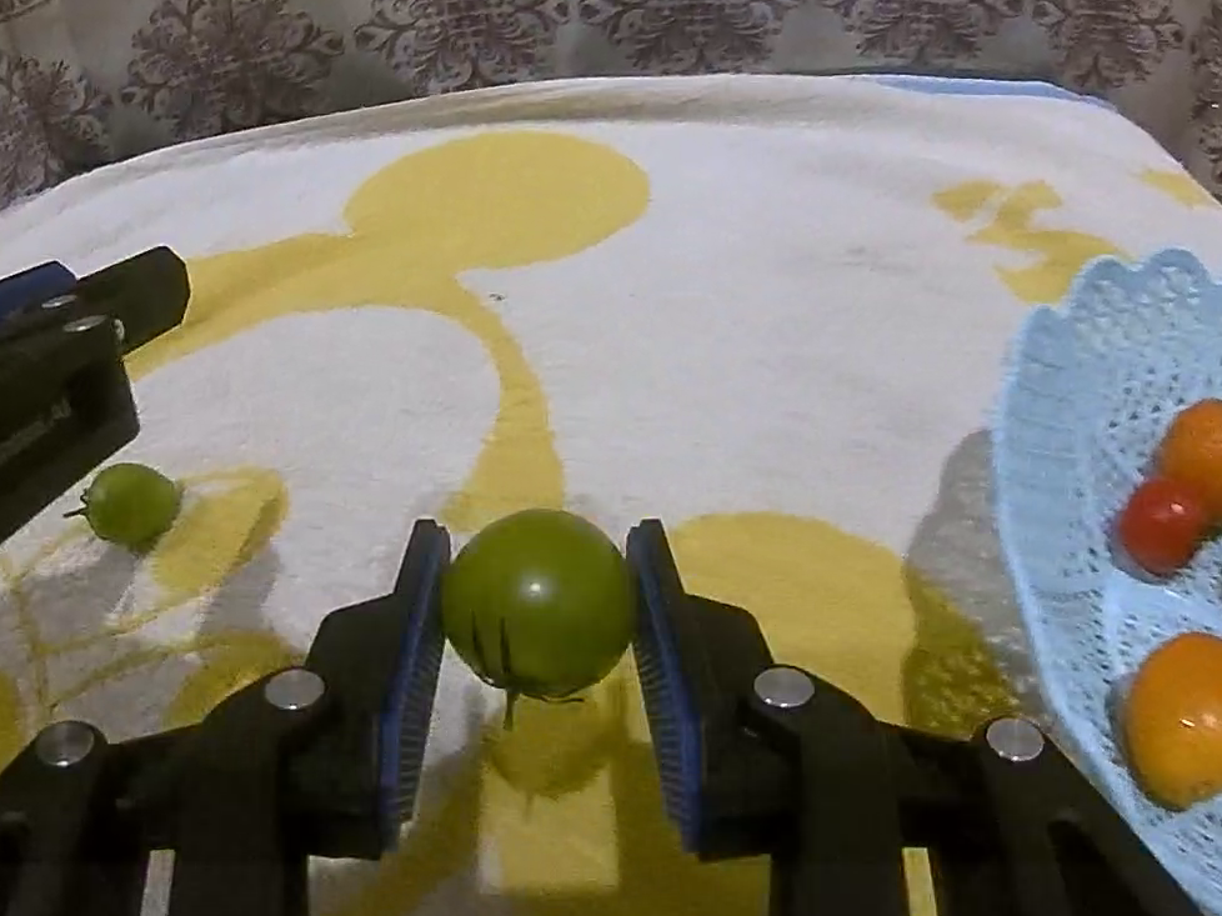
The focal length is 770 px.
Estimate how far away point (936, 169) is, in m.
0.308
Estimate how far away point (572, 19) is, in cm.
46.4
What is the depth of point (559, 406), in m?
0.255
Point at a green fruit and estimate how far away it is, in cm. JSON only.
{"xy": [536, 596], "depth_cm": 10.0}
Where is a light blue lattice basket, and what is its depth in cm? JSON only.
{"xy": [1140, 343], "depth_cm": 18.0}
